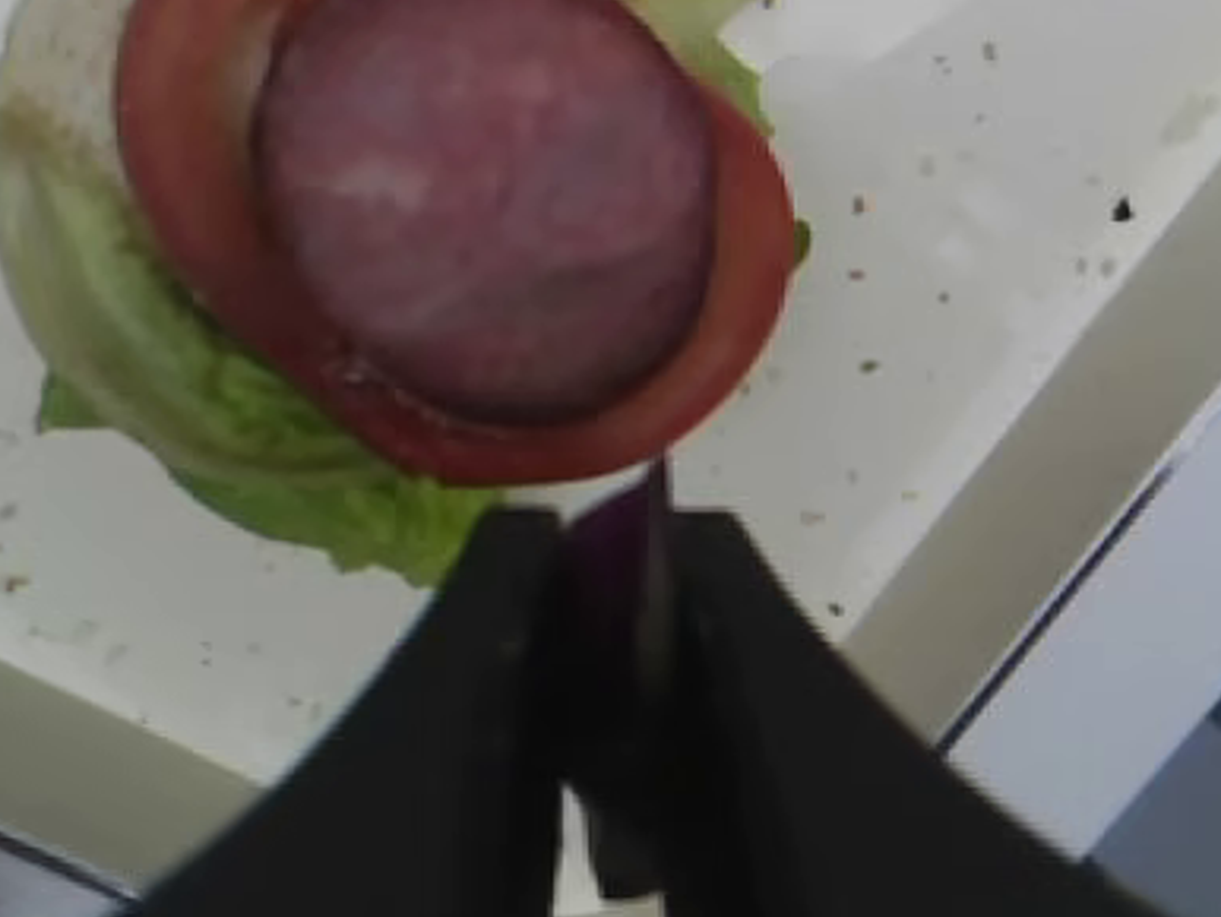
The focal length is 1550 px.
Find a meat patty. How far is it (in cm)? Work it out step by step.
Pixel: (482, 150)
Edge pixels: (260, 188), (713, 188)
Size in pixels = 713 - 260 = 453 px
Physical size ~ 5.4 cm
Distance = focal length * physical size / size in pixels = 1550 * 5.4 / 453 = 18.5 cm
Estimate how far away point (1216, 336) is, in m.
0.230
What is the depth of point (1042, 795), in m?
0.277
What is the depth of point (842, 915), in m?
0.065
